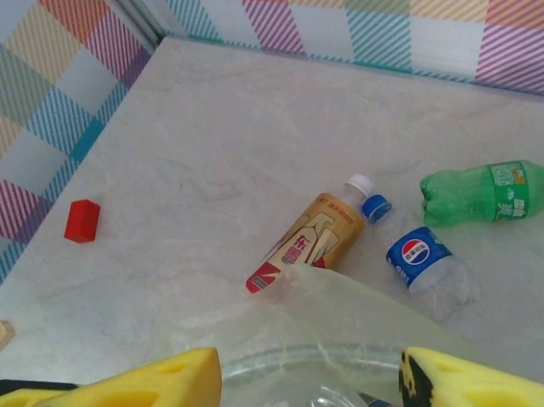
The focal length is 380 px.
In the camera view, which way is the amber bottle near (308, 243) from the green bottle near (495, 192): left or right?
left
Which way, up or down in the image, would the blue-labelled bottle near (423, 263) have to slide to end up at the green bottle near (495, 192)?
up
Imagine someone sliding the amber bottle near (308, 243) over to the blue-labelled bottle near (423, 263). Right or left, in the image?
right
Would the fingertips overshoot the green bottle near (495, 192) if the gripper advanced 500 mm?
yes
